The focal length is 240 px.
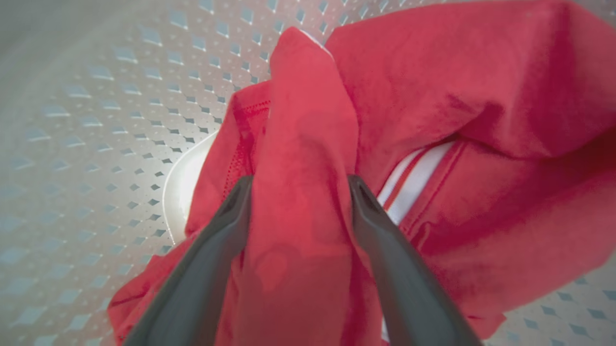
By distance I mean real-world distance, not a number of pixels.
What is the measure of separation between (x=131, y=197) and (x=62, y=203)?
39 millimetres

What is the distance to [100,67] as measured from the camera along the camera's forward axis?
8.7 cm

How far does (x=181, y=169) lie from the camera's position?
0.18 m

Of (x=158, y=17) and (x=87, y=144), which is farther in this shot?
(x=87, y=144)

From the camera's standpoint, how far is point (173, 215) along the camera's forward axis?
180mm

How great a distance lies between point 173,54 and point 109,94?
33mm

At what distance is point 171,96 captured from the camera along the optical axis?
0.12 metres

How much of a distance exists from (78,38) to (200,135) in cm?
9.2

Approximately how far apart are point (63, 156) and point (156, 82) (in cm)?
5.5

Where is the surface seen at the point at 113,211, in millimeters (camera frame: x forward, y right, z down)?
(137, -117, 27)

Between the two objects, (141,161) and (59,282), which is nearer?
(59,282)

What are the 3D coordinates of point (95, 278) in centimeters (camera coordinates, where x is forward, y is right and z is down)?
(12.0, -11.4, 6.1)

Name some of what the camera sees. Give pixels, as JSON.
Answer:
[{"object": "clothing", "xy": [303, 144]}]

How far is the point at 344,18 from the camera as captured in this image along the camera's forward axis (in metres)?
0.13

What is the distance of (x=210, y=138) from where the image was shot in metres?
0.17

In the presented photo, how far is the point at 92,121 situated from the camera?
0.339ft

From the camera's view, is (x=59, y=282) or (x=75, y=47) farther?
(x=59, y=282)

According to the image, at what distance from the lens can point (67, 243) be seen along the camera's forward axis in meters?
0.11
